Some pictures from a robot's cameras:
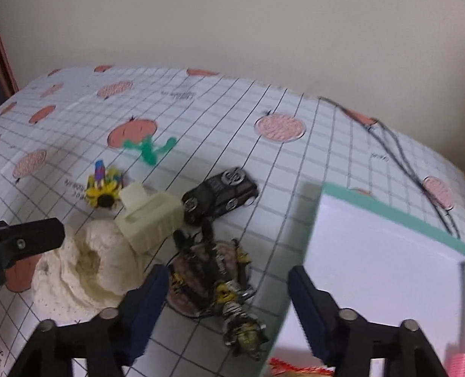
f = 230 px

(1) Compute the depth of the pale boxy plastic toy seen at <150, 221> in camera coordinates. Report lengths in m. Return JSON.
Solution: {"result_m": 0.167}
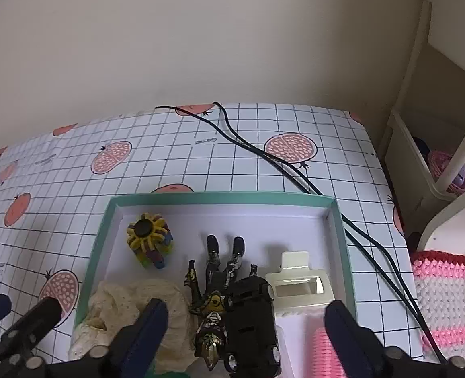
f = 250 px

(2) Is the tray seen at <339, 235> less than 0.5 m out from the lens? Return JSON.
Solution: {"result": true}
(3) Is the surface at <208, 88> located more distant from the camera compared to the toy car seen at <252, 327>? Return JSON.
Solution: {"result": true}
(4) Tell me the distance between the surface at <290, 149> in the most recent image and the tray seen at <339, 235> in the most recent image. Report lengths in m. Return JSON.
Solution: {"result_m": 0.148}
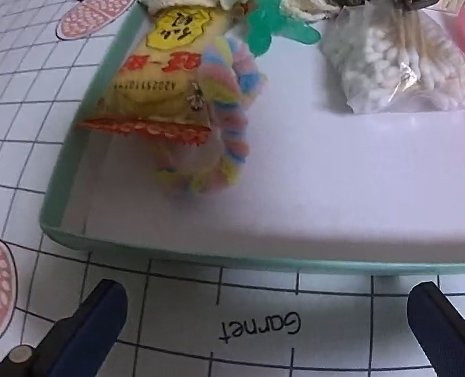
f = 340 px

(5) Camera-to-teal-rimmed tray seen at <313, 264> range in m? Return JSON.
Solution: {"result_m": 0.097}
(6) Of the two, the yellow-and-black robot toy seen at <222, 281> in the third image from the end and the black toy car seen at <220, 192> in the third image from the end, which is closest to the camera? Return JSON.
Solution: {"result": "yellow-and-black robot toy"}
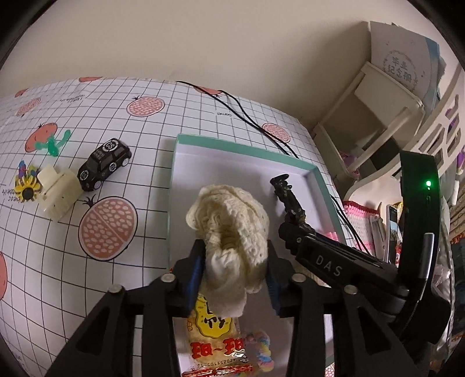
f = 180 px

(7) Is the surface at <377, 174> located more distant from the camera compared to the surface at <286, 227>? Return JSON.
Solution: {"result": true}
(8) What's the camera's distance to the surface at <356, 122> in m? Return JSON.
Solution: {"result_m": 0.462}
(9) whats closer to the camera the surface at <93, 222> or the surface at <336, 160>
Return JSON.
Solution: {"result": "surface at <93, 222>"}
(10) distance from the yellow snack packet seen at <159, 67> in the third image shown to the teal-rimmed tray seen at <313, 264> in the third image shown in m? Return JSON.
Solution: {"result_m": 0.095}
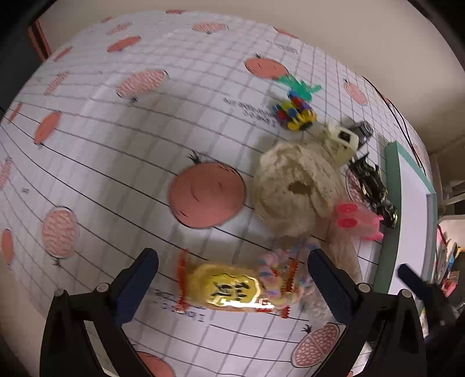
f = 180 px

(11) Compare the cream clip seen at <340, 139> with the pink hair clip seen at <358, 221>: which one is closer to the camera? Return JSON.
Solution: {"result": "pink hair clip"}
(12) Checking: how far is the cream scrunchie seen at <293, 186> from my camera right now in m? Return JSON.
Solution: {"result_m": 0.146}
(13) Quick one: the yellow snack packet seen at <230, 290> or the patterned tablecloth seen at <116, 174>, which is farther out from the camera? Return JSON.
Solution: {"result": "patterned tablecloth"}
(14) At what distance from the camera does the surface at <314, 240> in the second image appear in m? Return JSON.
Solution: {"result_m": 0.225}
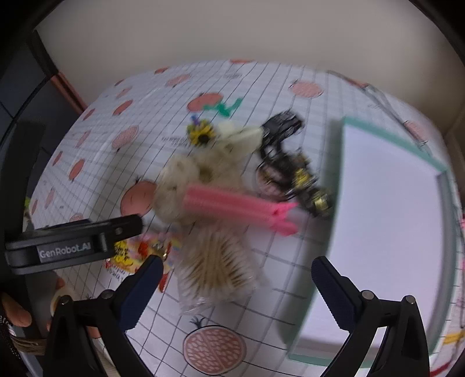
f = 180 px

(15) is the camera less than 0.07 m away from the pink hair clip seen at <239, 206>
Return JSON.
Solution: {"result": false}
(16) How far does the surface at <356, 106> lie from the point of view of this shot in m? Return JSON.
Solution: {"result_m": 0.239}
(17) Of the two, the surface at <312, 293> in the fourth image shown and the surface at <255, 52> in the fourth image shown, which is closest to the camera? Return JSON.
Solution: {"result": "surface at <312, 293> in the fourth image shown"}
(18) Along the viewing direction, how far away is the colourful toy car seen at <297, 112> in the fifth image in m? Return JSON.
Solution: {"result_m": 0.160}
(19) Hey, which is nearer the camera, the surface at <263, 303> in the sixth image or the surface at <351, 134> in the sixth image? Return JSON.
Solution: {"result": "surface at <263, 303> in the sixth image"}
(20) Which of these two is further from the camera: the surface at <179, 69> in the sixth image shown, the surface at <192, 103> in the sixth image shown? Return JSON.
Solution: {"result": "surface at <179, 69> in the sixth image shown"}
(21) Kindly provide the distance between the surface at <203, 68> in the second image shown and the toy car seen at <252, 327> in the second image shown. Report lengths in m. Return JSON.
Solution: {"result_m": 0.403}
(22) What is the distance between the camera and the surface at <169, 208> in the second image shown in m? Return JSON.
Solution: {"result_m": 0.250}
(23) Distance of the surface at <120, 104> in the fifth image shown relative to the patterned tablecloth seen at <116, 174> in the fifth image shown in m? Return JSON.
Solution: {"result_m": 0.098}
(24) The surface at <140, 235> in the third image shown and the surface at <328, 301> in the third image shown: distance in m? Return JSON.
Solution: {"result_m": 0.079}
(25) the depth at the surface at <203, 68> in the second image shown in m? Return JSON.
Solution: {"result_m": 0.397}
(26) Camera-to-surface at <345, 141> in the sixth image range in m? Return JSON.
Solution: {"result_m": 0.207}
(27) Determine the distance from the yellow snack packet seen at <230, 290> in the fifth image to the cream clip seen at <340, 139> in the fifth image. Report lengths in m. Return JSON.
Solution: {"result_m": 0.187}
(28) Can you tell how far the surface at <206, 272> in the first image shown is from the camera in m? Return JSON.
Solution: {"result_m": 0.148}
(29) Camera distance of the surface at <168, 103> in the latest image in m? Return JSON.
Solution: {"result_m": 0.323}
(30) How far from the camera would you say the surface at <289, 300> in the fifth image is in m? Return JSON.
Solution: {"result_m": 0.121}
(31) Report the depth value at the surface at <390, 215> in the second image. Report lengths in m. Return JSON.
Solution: {"result_m": 0.241}
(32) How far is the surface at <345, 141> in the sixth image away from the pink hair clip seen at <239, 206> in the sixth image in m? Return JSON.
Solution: {"result_m": 0.184}
